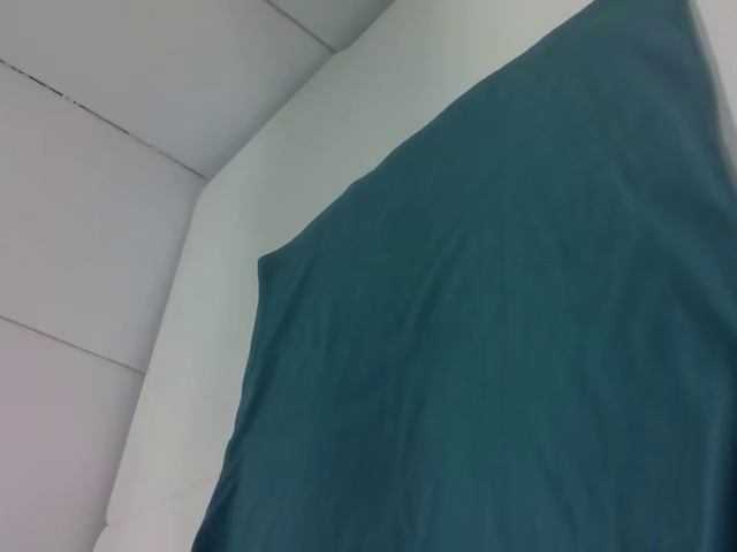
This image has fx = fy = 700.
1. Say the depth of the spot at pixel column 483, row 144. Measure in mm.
594 millimeters.
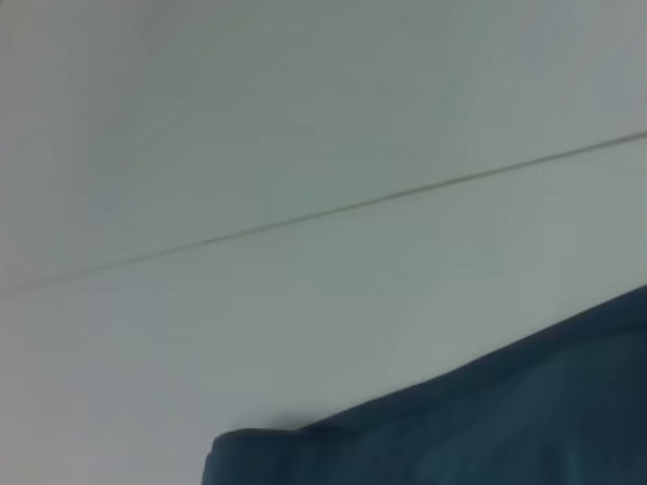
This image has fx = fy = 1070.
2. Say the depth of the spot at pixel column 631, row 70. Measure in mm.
460 millimeters.
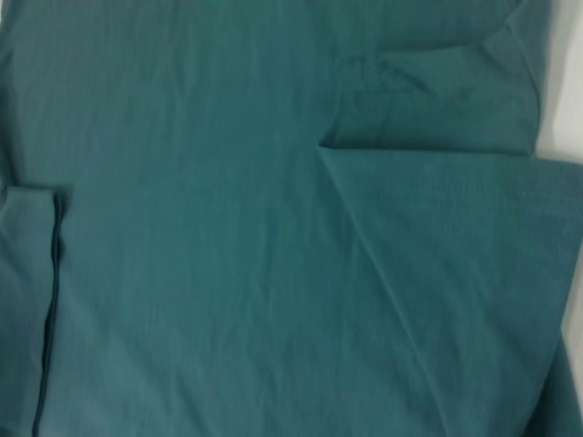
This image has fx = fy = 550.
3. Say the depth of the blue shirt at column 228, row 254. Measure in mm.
322 millimeters.
